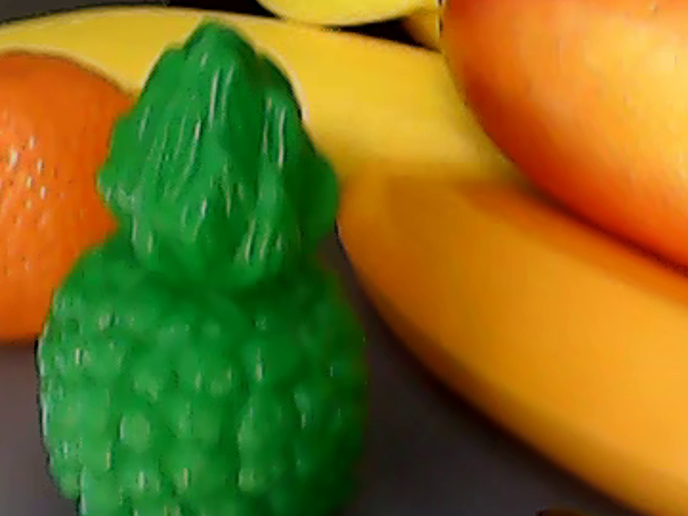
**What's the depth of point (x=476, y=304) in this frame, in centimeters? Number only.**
18.0

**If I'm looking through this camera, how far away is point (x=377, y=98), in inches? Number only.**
9.4

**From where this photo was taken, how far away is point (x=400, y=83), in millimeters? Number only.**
238

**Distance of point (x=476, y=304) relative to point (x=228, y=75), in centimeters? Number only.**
6.5

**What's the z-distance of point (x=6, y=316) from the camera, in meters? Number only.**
0.207

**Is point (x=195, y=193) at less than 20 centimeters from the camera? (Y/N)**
Y.

